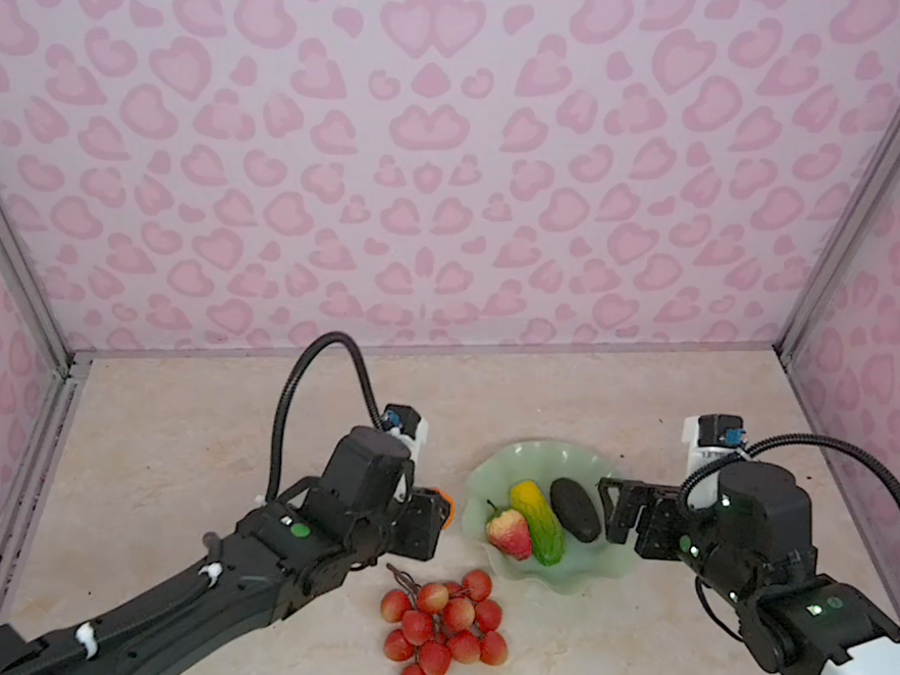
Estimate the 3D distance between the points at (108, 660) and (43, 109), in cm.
77.1
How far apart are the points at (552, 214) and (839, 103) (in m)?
0.371
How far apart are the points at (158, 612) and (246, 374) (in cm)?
73.8
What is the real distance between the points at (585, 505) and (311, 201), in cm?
55.8
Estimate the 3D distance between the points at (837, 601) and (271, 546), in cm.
42.8
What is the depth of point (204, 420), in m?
1.151
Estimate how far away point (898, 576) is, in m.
1.025
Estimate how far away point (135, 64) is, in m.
0.922
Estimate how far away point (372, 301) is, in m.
1.200
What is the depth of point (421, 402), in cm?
116.9
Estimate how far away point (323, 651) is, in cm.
91.9
